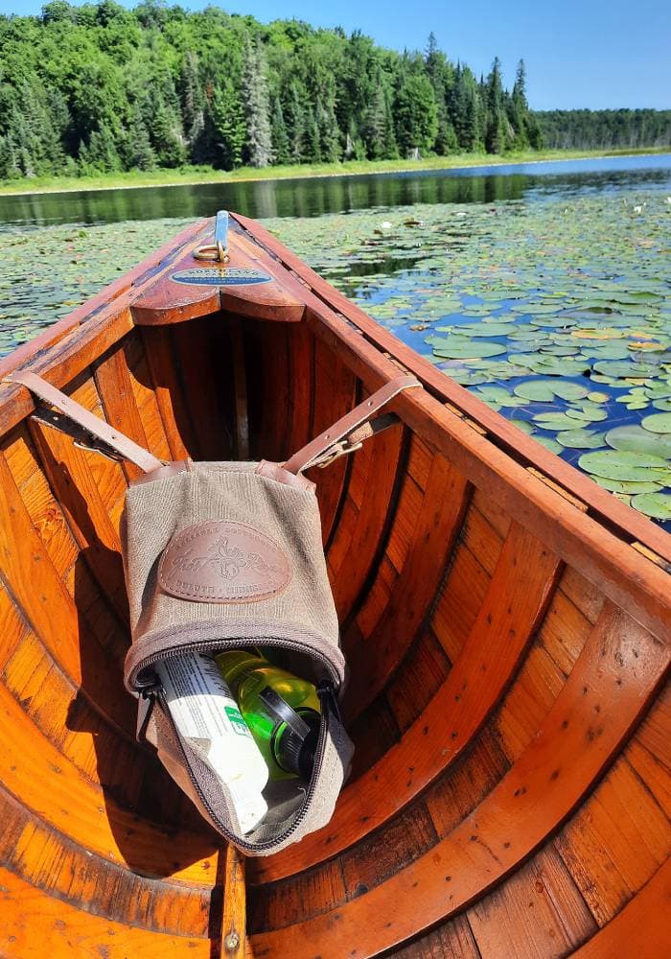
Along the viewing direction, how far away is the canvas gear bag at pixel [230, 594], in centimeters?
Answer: 57.4 cm
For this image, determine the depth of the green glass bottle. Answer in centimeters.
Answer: 65.9 cm
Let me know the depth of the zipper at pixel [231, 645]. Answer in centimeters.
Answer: 57.4 cm
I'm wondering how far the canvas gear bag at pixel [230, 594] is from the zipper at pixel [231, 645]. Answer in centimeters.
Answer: 4.0 cm
